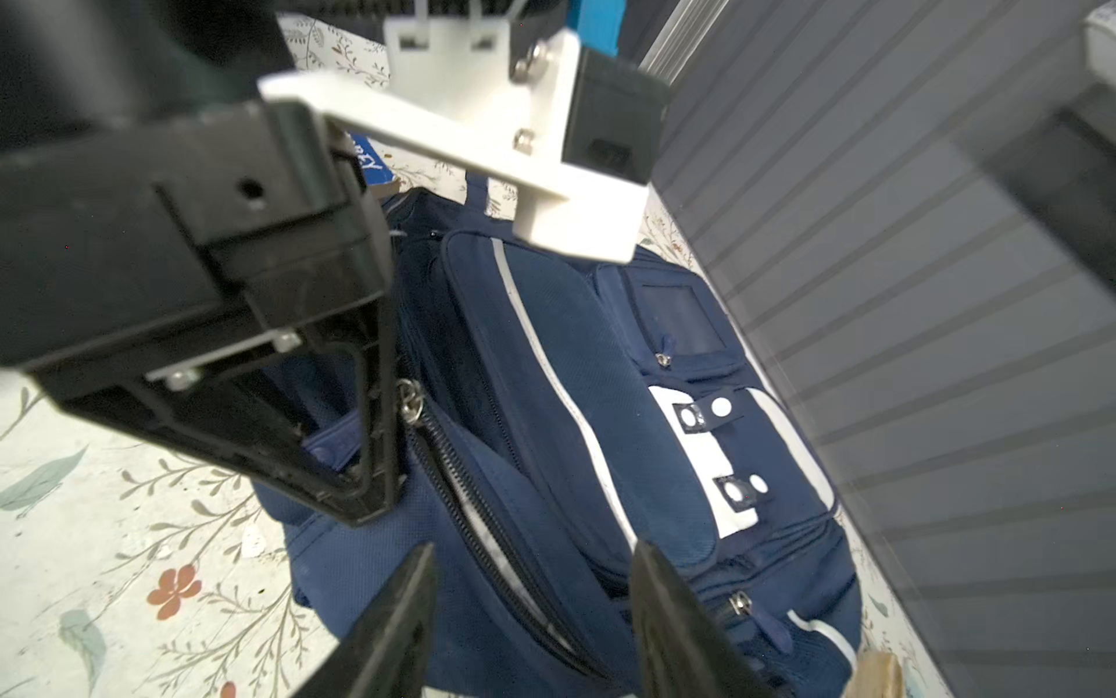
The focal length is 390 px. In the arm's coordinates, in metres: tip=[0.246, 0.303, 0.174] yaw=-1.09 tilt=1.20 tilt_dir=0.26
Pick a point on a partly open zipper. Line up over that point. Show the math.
Partly open zipper: pixel (483, 531)
Where the gripper would land: (458, 594)
Gap right in the picture ≈ 0.001 m
Gap up in the picture ≈ 0.015 m
Picture right, in the arm's axes = (cos(yaw), sin(yaw)) = (cos(-1.09), sin(-1.09)) = (0.462, -0.887)
Picture up, in the arm's axes = (-sin(yaw), cos(yaw)) = (0.887, 0.462)
Move = gap right × picture right + gap up × picture up = 0.001 × (0.462, -0.887) + 0.015 × (0.887, 0.462) = (0.014, 0.006) m
Goal = tip + move = (0.246, 0.303) + (0.014, 0.006) = (0.260, 0.309) m
Length of the move = √(0.014² + 0.006²) = 0.015 m
Lined up before the move (within 0.02 m)? 0.015 < 0.02, so yes
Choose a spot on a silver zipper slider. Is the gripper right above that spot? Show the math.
Silver zipper slider: pixel (410, 402)
Where the gripper would land: (458, 594)
Gap right in the picture ≈ -0.033 m
Gap up in the picture ≈ 0.043 m
Picture right, in the arm's axes = (cos(yaw), sin(yaw)) = (cos(-1.09), sin(-1.09)) = (0.462, -0.887)
Picture up, in the arm's axes = (-sin(yaw), cos(yaw)) = (0.887, 0.462)
Move = gap right × picture right + gap up × picture up = -0.033 × (0.462, -0.887) + 0.043 × (0.887, 0.462) = (0.023, 0.049) m
Goal = tip + move = (0.246, 0.303) + (0.023, 0.049) = (0.269, 0.352) m
Length of the move = √(0.023² + 0.049²) = 0.054 m
Lined up (within 0.02 m)? 0.054 ≥ 0.02, so no
